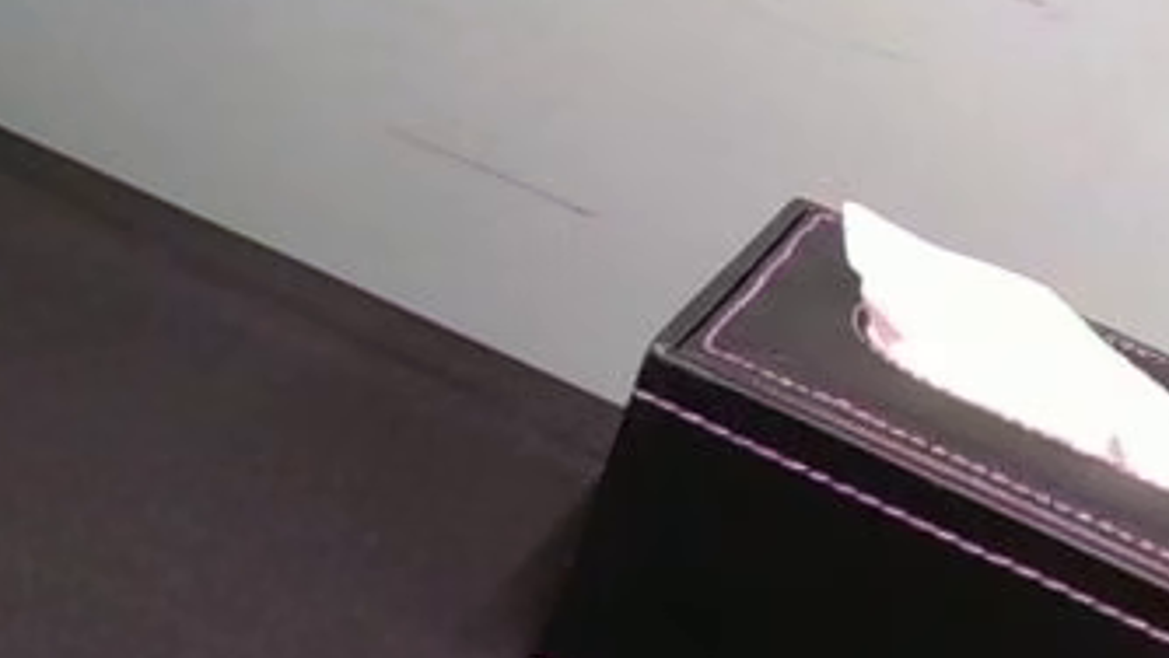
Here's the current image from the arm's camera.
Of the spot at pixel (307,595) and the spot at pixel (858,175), the spot at pixel (858,175) is higher.
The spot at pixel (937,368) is 0.099 m above the table.
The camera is 0.212 m above the table.
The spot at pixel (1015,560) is 0.087 m above the table.
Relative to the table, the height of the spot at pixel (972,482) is 0.096 m.
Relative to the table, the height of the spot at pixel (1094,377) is 0.106 m.
